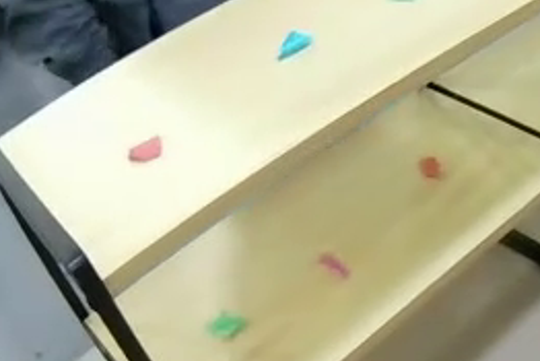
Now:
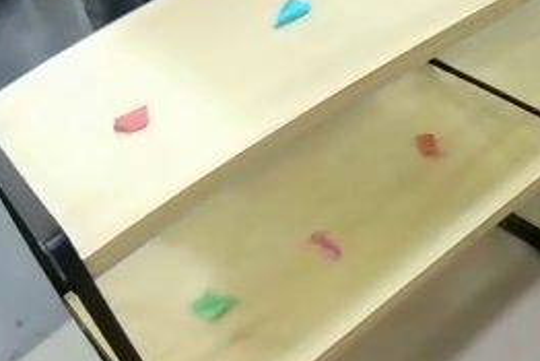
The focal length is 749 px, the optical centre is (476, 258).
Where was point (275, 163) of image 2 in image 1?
[283, 189]
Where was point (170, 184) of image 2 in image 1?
[182, 208]
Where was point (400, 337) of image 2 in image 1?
[410, 354]
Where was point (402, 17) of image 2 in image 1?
[398, 45]
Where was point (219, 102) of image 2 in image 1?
[227, 130]
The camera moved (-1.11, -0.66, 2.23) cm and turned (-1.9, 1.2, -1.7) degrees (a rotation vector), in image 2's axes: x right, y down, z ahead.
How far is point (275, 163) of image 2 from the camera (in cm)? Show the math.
In image 1: (283, 189)
Lens distortion: too large to triangulate
Estimated depth ≈ 61.5 cm
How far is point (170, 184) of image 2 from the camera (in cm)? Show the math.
In image 1: (182, 208)
Lens distortion: too large to triangulate
Estimated depth ≈ 33.5 cm
